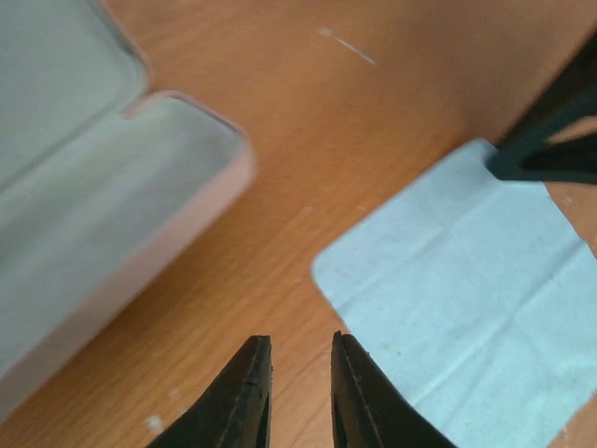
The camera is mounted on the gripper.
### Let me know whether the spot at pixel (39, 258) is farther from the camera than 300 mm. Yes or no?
no

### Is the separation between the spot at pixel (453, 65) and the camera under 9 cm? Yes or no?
no

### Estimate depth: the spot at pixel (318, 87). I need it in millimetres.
189 mm

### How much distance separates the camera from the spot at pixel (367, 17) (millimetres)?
203 mm

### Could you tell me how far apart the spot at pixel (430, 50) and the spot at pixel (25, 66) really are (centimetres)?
19.9 cm

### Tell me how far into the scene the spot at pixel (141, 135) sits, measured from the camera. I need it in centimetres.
15.7 cm

